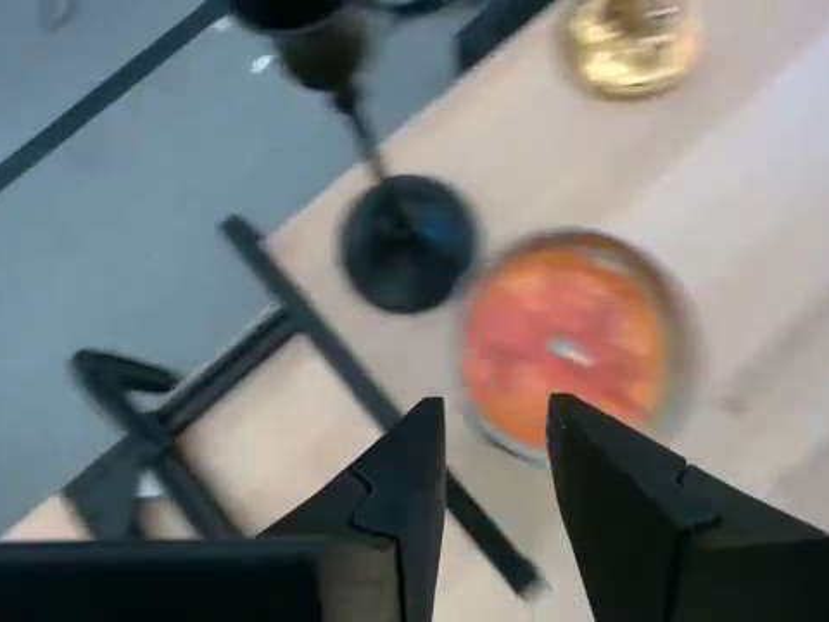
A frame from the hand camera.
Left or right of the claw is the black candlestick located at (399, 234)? In this image, the black candlestick located at (399, 234) sits on the gripper's left.
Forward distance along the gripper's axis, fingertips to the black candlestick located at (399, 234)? Along where the gripper points, the separation between its tips and the black candlestick located at (399, 234) is 6 in.
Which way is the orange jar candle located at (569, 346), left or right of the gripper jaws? Relative to the gripper, the orange jar candle located at (569, 346) is on the right.
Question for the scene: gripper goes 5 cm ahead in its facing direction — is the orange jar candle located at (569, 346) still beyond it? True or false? true
